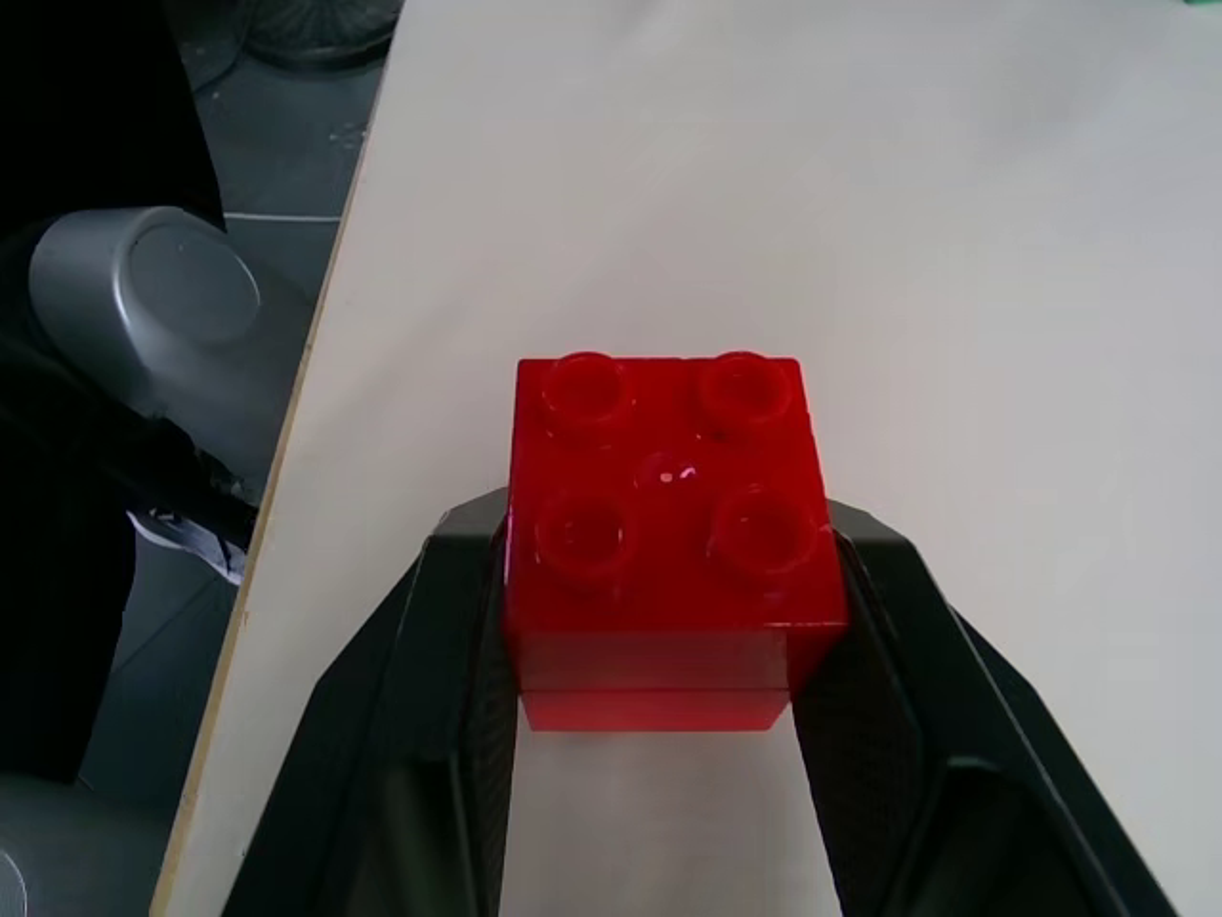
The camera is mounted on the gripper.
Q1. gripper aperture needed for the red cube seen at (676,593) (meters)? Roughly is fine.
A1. 0.03 m

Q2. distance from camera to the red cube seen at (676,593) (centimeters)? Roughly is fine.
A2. 7 cm

